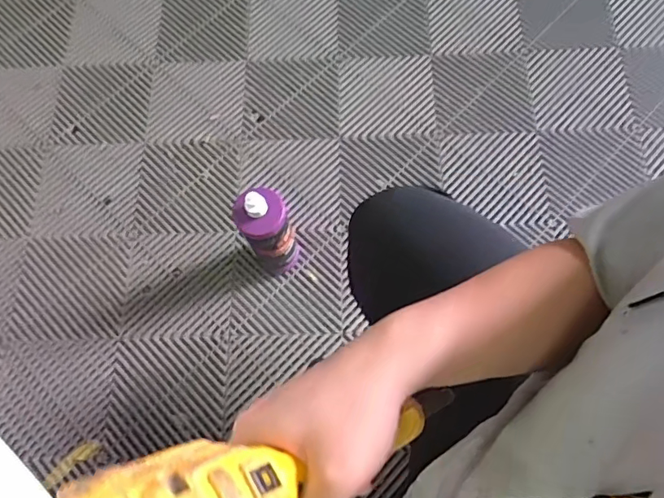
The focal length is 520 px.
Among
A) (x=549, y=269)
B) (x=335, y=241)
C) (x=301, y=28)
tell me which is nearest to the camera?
(x=549, y=269)

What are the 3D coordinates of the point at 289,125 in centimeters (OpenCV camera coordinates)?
(-9.0, -26.1, 111.1)

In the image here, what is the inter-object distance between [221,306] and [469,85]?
68.0 centimetres

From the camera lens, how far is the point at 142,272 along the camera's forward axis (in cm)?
102.8

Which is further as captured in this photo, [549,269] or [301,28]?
[301,28]

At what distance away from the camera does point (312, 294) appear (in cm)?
98.7

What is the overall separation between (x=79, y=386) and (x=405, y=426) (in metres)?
0.762

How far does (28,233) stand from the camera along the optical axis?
1056mm

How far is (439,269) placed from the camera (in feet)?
2.127

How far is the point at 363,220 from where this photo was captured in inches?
25.33

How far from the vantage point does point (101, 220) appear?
1.066m

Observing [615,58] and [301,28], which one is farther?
[301,28]

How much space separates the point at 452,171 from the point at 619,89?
36.8 centimetres

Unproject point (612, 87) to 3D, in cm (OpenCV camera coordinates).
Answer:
(56.0, -32.3, 102.3)

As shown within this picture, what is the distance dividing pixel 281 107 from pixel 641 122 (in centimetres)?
72.7

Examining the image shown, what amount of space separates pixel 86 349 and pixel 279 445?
0.798m

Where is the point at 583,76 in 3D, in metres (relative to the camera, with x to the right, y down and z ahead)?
(0.505, -0.348, 1.033)

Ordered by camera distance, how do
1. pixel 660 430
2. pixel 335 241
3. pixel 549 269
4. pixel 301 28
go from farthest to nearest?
1. pixel 301 28
2. pixel 335 241
3. pixel 549 269
4. pixel 660 430

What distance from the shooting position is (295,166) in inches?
42.56

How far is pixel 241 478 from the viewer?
0.265 m

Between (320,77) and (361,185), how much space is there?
0.935 ft

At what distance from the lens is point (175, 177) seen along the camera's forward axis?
1089 mm
